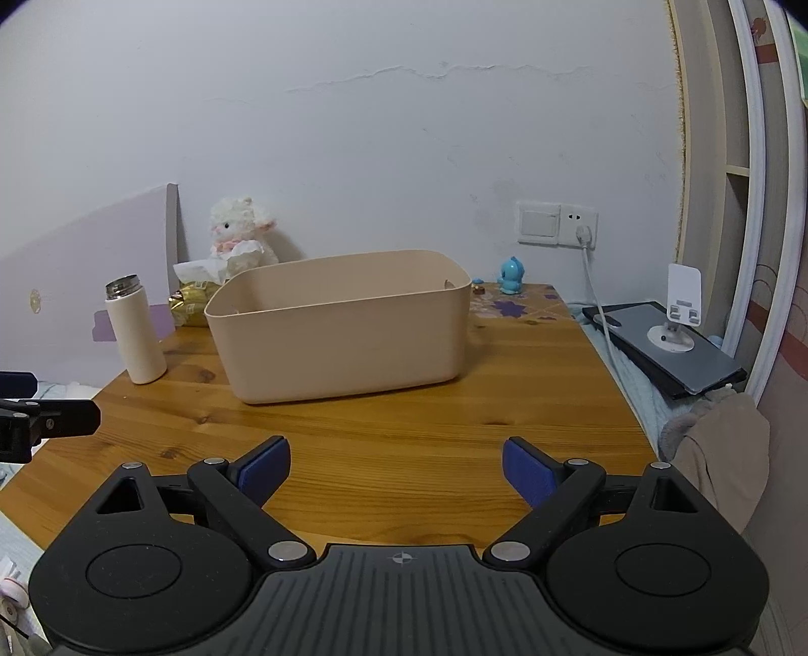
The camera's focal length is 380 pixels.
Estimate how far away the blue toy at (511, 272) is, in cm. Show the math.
Real size ≈ 7.1 cm
Edges: (506, 294), (515, 257)
Apparent size = √((515 − 506)² + (294 − 257)²) = 38 px
Distance from the camera = focal length × real size ÷ apparent size = 380 × 7.1 ÷ 38 = 71.0 cm
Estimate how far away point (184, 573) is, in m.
0.045
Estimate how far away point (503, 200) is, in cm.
67.2
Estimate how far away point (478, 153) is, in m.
0.634
